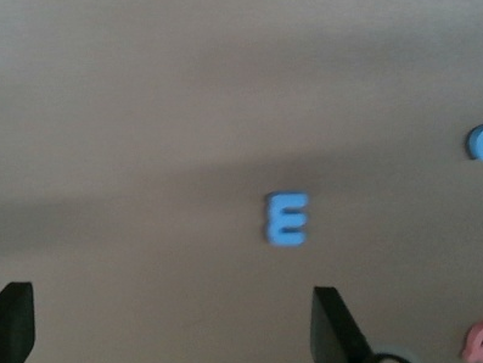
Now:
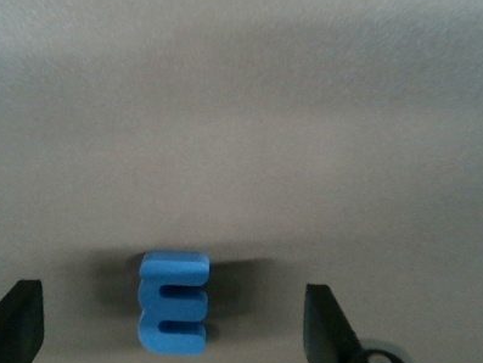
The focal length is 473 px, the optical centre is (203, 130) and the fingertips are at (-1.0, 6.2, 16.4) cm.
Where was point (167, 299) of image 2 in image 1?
[284, 215]
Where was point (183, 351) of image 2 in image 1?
[292, 242]
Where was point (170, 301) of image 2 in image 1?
[286, 216]
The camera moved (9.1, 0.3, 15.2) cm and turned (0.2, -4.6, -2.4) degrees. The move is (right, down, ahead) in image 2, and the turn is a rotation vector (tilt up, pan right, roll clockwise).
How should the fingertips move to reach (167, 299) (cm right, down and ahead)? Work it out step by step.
Same point in image 1: (284, 215)
Lens distortion: small
With the camera's turn undone = (284, 215) rotated by (-0.2, 4.6, 2.4) degrees = (320, 222)
Disparity in x = 320 - 167 = 153 px
Pixels from centre = 320 - 203 = 117 px
Depth = (focal length * move right - pixels from centre * move ahead) / disparity = (473 * 9.1 - 117 * 15.2) / 153 = (4304.3 - 1778.4) / 153 = 2525.9 / 153 = 16.5 cm
Right of the camera = (x - centre x) * depth / focal length = (167 - 203) * 16.5 / 473 = -1.3 cm
Down from the camera = (y - centre y) * depth / focal length = (299 - 130) * 16.5 / 473 = 5.9 cm
From the fingertips = (right, down, depth) - fingertips = (-1.3, 5.9, 16.5) - (-1.0, 6.2, 16.4) = (-0.3, -0.3, 0.1) cm
Between the fingers? yes
